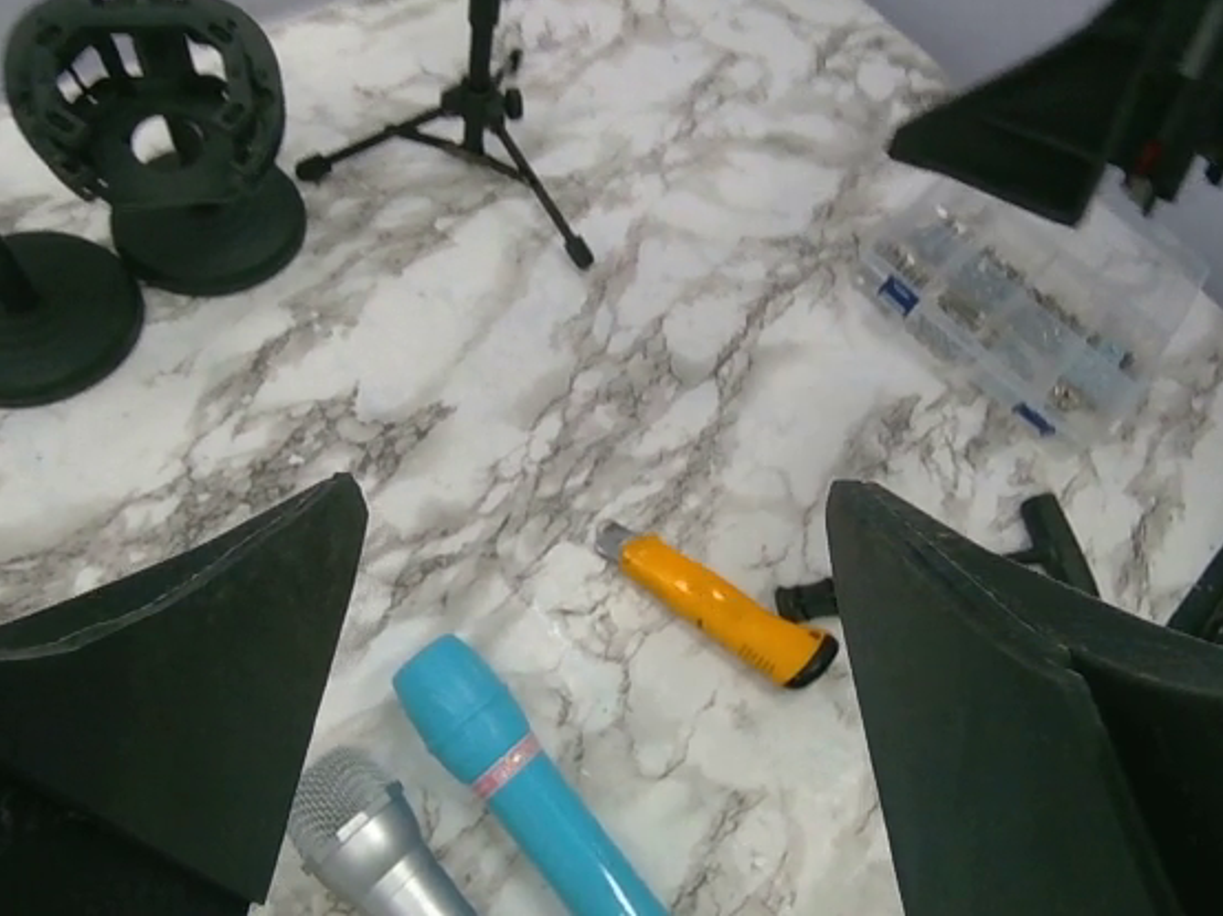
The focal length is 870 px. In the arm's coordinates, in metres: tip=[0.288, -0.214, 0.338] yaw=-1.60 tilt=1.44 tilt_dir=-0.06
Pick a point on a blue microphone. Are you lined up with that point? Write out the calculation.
Blue microphone: at (466, 716)
Spot straight below the gripper: (491, 769)
Gap right in the picture ~ -0.013 m
Gap up in the picture ~ 0.021 m
Picture right, in the arm's axes = (cos(yaw), sin(yaw)) = (cos(-1.60), sin(-1.60)) = (-0.029, -1.000)
Picture up, in the arm's axes = (-sin(yaw), cos(yaw)) = (1.000, -0.029)
Move = gap right * picture right + gap up * picture up = -0.013 * (-0.029, -1.000) + 0.021 * (1.000, -0.029) = (0.021, 0.012) m
Target = tip + move = (0.288, -0.214) + (0.021, 0.012) = (0.309, -0.202) m
Distance to move = sqrt(0.021**2 + 0.012**2) = 0.024 m
Lined up (within 0.02 m)? 0.024 >= 0.02, so no
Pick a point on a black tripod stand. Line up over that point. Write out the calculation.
Black tripod stand: at (477, 100)
Spot straight below the gripper: (491, 769)
Gap right in the picture ~ -0.044 m
Gap up in the picture ~ 0.379 m
Picture right, in the arm's axes = (cos(yaw), sin(yaw)) = (cos(-1.60), sin(-1.60)) = (-0.029, -1.000)
Picture up, in the arm's axes = (-sin(yaw), cos(yaw)) = (1.000, -0.029)
Move = gap right * picture right + gap up * picture up = -0.044 * (-0.029, -1.000) + 0.379 * (1.000, -0.029) = (0.380, 0.033) m
Target = tip + move = (0.288, -0.214) + (0.380, 0.033) = (0.668, -0.181) m
Distance to move = sqrt(0.380**2 + 0.033**2) = 0.381 m
Already lined up (within 0.02 m)? 0.381 >= 0.02, so no
